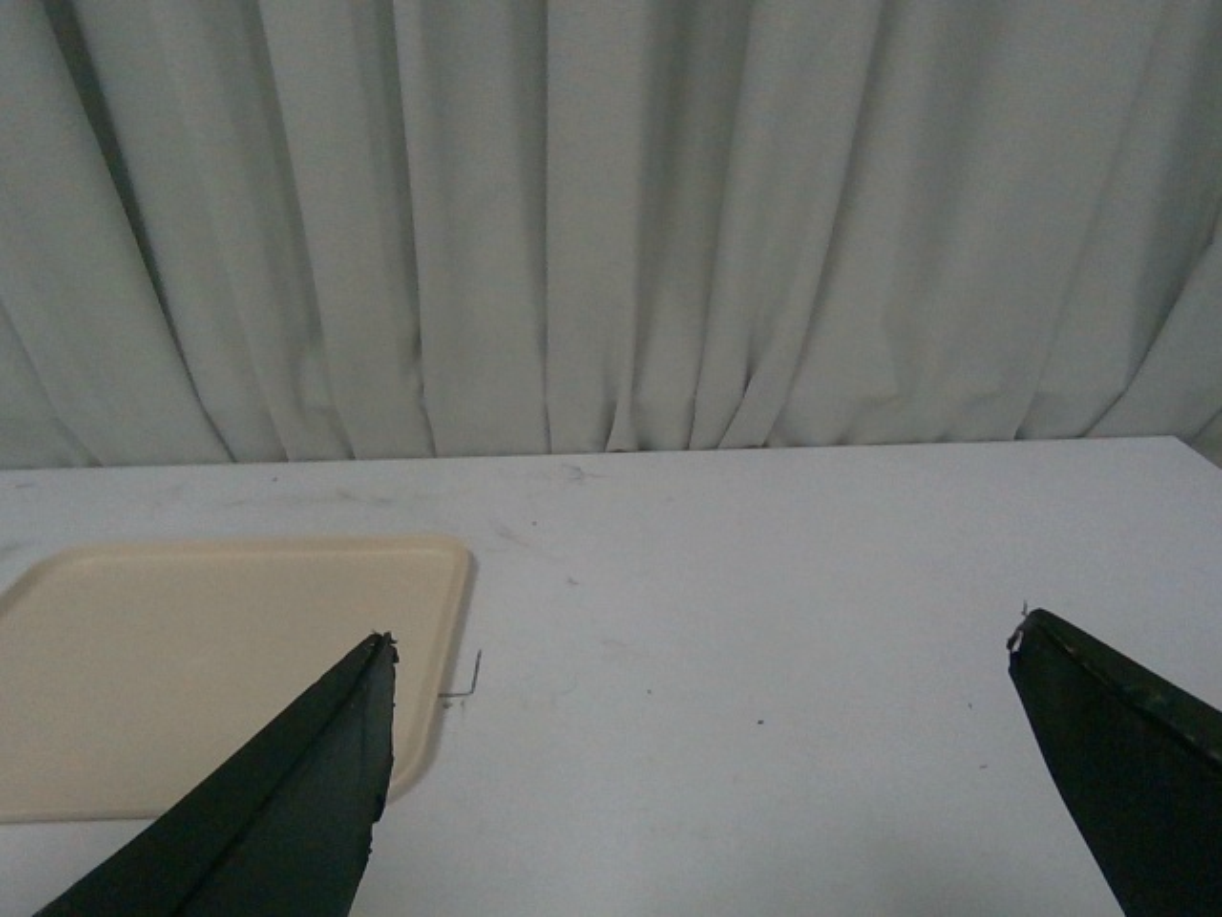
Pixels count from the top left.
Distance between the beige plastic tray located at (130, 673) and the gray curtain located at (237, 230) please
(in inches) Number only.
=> 11.5
